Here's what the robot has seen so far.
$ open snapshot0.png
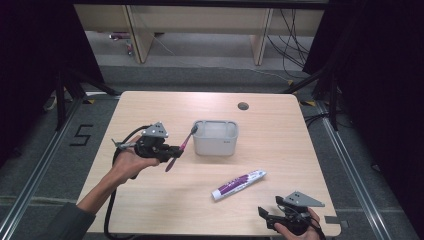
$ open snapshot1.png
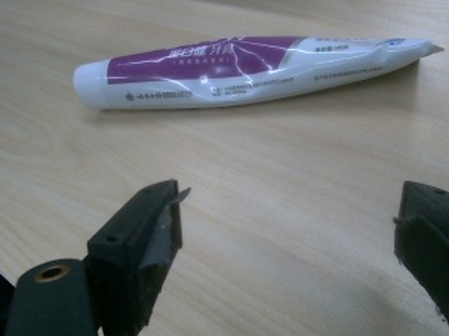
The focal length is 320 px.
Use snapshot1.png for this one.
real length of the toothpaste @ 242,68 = 7.8 in.
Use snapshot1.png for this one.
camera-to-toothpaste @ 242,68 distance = 6.9 in.
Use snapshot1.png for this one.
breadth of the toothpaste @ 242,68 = 1.4 in.
